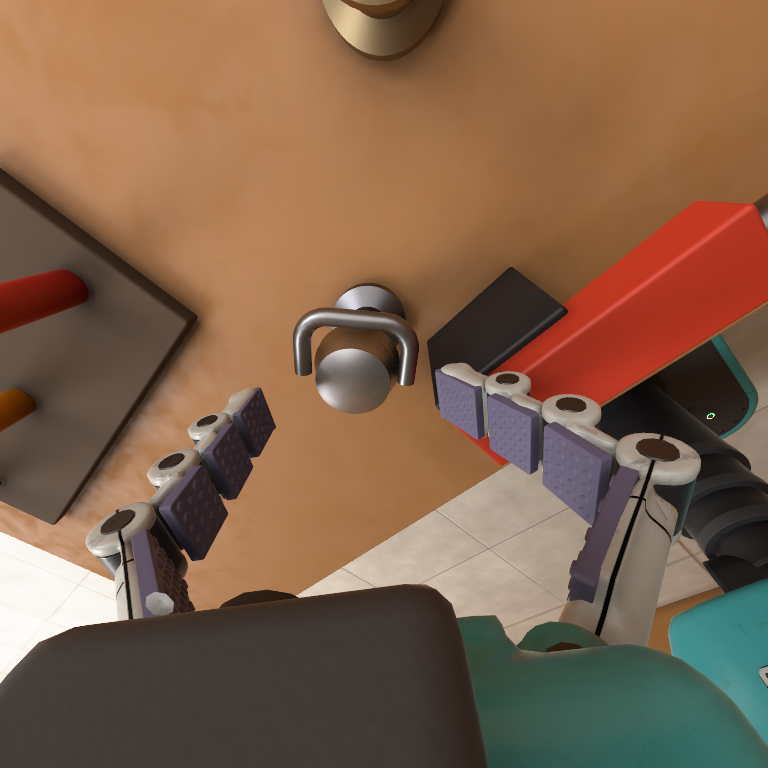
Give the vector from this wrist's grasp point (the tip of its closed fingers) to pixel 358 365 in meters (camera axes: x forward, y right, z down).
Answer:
(-0.004, -0.007, -0.013)

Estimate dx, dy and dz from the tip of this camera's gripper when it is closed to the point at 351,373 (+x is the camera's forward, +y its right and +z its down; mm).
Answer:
(-3, -10, -10)

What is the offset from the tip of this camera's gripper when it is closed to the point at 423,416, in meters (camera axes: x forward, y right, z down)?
(0.114, 0.035, 0.020)

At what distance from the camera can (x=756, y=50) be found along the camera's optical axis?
15.2cm

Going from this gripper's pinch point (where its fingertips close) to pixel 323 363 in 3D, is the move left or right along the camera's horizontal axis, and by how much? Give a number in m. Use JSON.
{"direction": "left", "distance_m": 0.022}

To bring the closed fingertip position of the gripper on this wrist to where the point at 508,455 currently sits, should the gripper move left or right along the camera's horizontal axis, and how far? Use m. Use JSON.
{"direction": "right", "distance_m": 0.045}

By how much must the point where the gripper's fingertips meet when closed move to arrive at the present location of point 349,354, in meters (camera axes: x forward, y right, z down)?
(-0.005, -0.011, -0.018)

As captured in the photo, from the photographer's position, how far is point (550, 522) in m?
1.375

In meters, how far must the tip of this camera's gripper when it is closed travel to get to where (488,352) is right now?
0.057

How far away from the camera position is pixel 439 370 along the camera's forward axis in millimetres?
135

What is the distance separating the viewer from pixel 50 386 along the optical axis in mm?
252

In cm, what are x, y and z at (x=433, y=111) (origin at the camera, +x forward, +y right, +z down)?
(16.9, 2.5, -13.6)

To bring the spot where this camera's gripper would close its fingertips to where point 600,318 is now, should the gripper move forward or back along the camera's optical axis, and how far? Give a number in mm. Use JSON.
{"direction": "back", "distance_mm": 28}

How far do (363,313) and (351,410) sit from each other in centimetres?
4.6

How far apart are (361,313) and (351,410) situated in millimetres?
46

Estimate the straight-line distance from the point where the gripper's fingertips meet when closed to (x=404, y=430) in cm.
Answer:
12.8

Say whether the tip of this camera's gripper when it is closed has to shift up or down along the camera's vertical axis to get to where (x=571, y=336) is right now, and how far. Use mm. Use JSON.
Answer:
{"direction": "up", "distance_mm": 23}

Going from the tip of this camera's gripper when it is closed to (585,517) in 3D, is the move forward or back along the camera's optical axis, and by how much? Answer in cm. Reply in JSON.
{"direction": "back", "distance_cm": 6.2}

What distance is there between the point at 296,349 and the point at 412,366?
0.052 metres

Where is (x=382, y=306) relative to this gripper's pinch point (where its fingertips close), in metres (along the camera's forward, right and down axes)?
(0.059, 0.003, -0.053)
